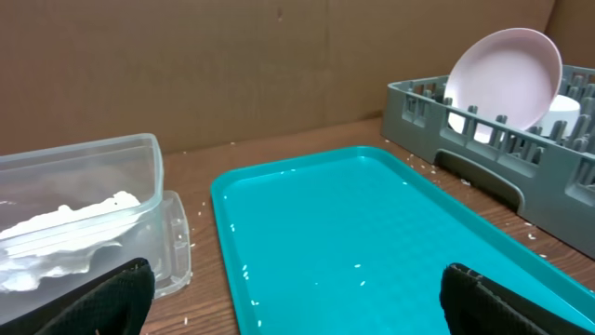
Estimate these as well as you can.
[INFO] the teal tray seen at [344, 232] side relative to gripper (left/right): right
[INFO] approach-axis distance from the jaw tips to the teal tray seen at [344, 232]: 22.8 cm
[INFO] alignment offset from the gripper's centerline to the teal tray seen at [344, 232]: right 5.6 cm; down 16.1 cm
